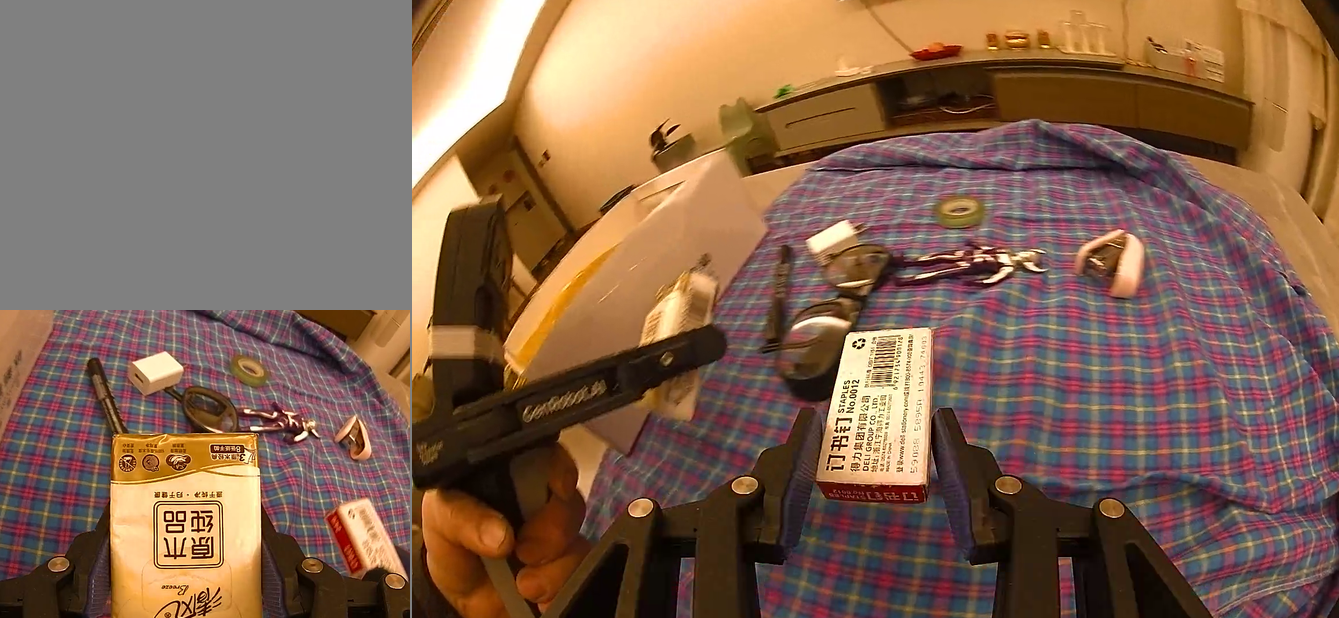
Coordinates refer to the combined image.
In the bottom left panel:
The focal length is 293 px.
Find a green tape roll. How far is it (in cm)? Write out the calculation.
Position in the image: (251, 368)
Edges: (230, 362), (267, 379)
Span in pixels = √((267 − 230)² + (379 − 362)²) = 41 px
Actual span ≈ 4.9 cm
Distance = focal length × actual span ÷ span in pixels = 293 × 4.9 ÷ 41 = 35.0 cm
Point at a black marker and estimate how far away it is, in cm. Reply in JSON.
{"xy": [104, 398], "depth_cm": 23.6}
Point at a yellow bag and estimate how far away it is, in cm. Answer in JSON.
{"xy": [187, 541], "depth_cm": 8.6}
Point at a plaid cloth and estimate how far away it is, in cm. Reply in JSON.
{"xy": [73, 498], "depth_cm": 18.9}
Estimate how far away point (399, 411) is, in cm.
42.5
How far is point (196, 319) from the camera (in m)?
0.394
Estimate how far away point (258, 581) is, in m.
0.086
